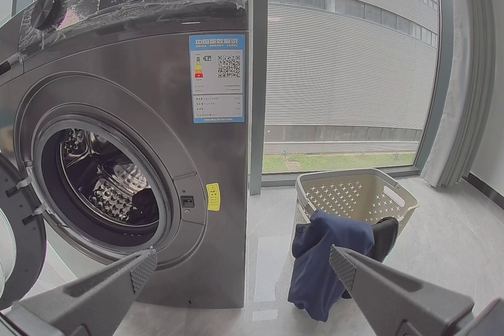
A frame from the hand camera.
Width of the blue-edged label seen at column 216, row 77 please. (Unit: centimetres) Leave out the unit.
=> 6.6
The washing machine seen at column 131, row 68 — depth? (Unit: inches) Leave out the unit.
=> 7.9
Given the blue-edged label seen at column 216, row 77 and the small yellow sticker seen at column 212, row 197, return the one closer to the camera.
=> blue-edged label
